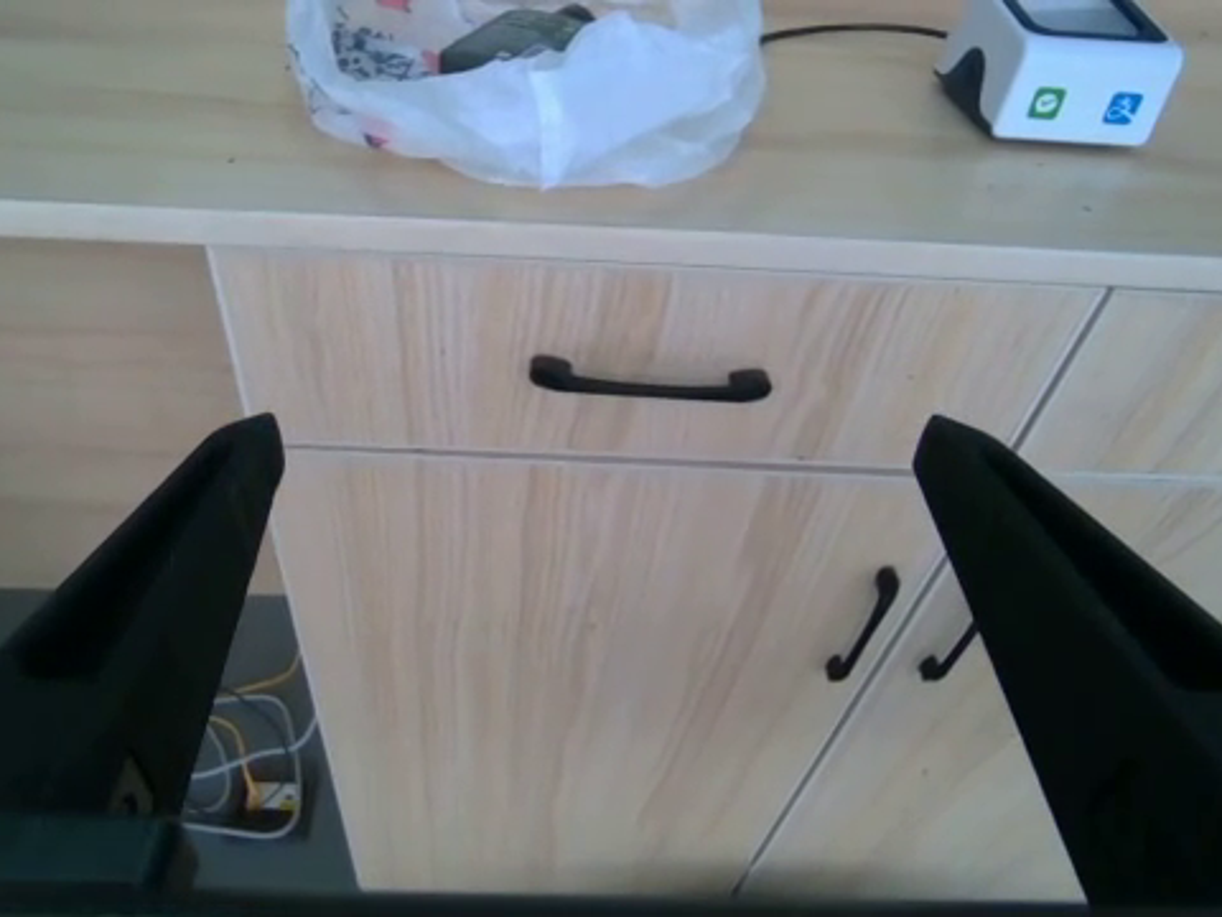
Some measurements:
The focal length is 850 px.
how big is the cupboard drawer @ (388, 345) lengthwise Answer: 442 millimeters.
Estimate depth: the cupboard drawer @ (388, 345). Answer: 448 millimeters.
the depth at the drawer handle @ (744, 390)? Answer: 459 millimeters.
